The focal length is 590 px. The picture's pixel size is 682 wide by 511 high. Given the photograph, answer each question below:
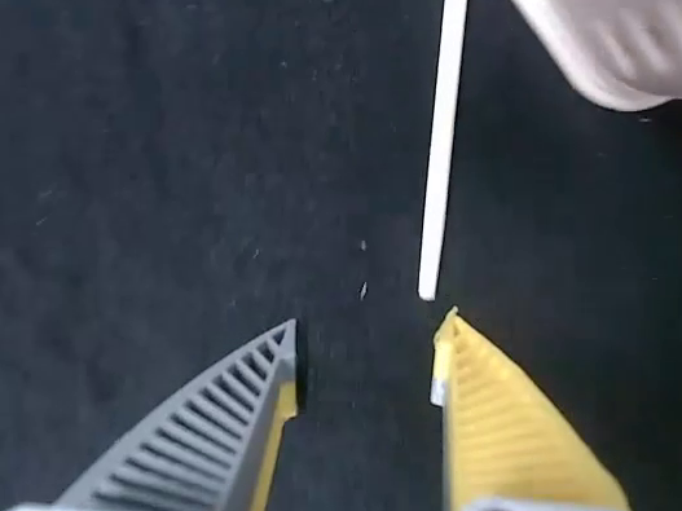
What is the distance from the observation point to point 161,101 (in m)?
0.174

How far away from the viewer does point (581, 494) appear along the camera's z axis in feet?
0.273

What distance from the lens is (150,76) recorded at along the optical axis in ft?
0.567

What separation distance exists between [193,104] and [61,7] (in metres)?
0.047

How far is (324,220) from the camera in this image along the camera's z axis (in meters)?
0.178

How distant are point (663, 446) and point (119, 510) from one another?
17.4 cm

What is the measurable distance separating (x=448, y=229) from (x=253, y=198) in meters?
0.060

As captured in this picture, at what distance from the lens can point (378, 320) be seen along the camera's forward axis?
0.184 m

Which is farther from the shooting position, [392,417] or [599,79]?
[392,417]

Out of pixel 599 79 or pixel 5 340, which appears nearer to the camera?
pixel 599 79

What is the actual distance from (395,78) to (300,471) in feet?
0.424

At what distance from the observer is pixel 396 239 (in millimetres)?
179

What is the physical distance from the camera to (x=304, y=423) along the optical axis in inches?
7.61

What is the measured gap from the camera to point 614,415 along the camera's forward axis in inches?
7.38

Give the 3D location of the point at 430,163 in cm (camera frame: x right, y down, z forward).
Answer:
(2.6, -2.7, 17.3)

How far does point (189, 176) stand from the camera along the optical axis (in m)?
0.179

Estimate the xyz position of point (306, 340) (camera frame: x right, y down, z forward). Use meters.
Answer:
(-0.011, 0.027, 0.187)

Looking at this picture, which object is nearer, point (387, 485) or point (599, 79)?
point (599, 79)

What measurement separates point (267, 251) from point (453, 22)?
8.5 cm

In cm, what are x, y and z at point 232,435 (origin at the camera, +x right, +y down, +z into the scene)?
(-1.8, 2.9, 9.5)

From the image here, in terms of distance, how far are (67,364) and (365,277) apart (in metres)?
0.103
